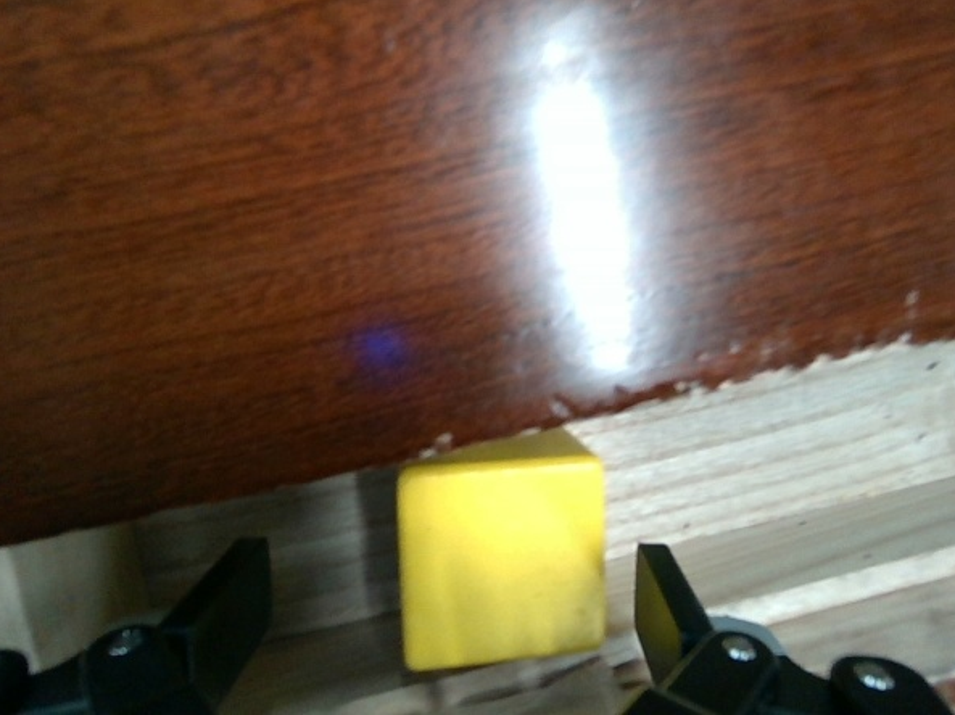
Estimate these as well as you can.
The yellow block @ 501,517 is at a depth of 143 mm.
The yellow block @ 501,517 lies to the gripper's right.
